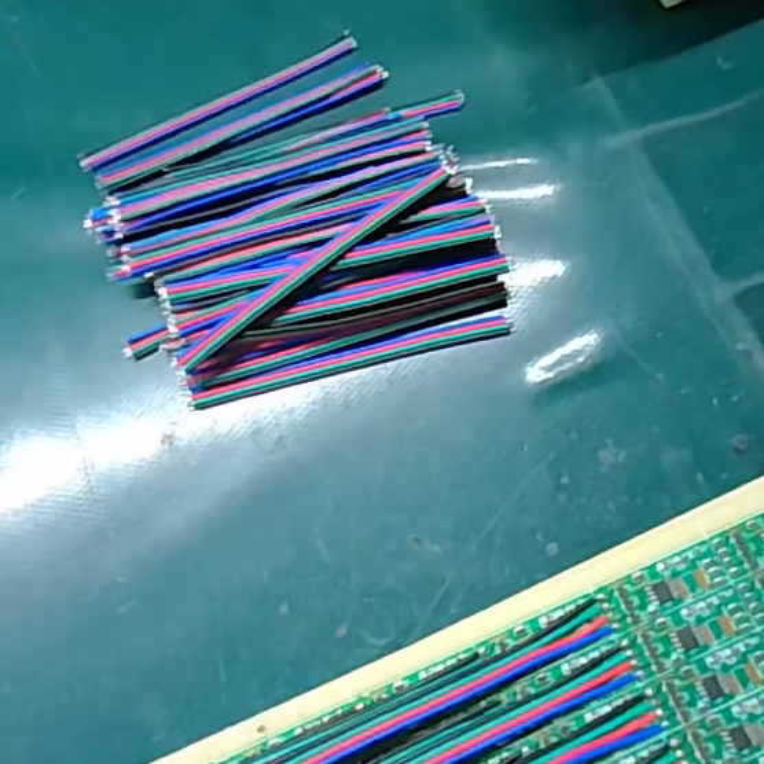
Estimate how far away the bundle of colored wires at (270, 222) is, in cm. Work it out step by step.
Opposite edges: (123, 354), (503, 254)
Actual size ≈ 11.9 cm
Size in pixels = sqrt((503 - 123)^2 + (354 - 254)^2) = 393 px
Focal length ≈ 780 px
Distance from the camera = focal length * actual size / size in pixels = 780 * 11.9 / 393 = 23.6 cm
